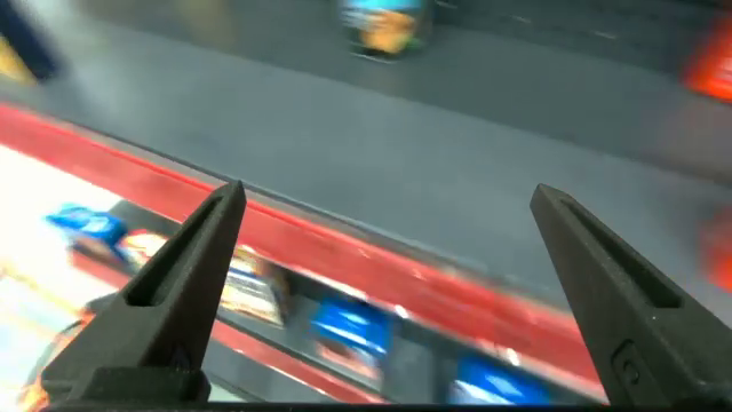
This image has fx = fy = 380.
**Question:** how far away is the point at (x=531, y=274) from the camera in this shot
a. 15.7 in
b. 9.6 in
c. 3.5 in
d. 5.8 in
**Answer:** b

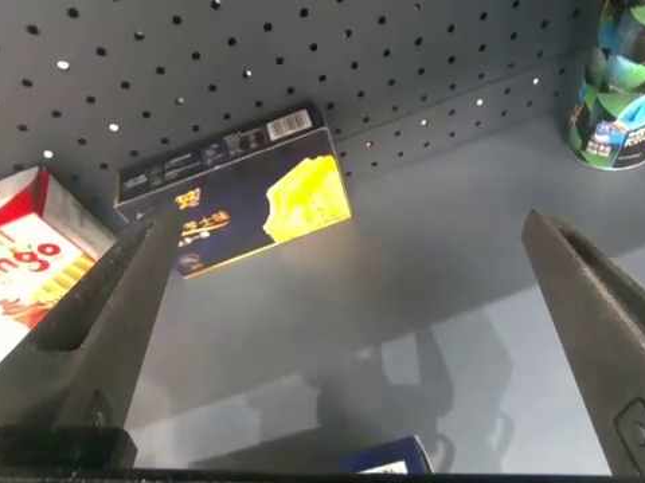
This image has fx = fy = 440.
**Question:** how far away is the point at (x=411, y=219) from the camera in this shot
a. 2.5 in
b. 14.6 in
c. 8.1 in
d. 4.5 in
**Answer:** b

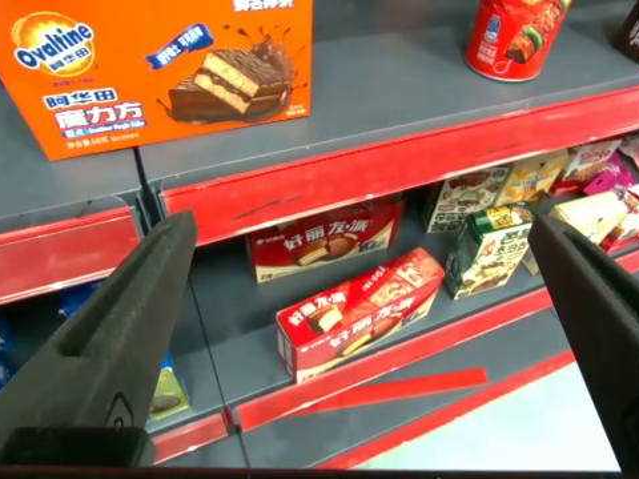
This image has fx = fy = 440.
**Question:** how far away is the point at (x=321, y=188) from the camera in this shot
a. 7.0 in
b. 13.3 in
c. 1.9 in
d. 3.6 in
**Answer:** b

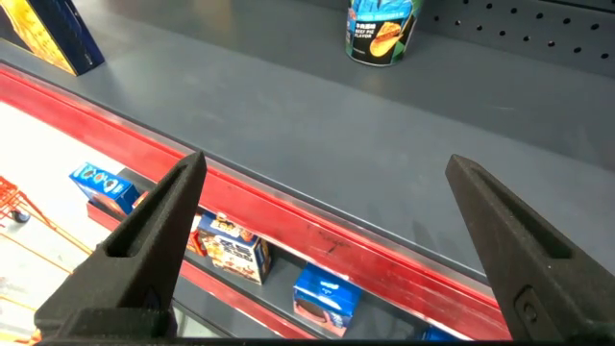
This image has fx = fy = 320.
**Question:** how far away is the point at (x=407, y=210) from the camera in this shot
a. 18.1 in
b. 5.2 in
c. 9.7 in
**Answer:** c

